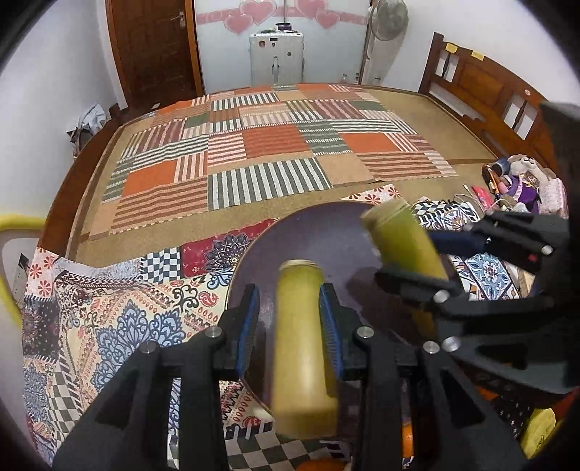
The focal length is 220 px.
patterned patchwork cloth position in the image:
109,308
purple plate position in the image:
326,236
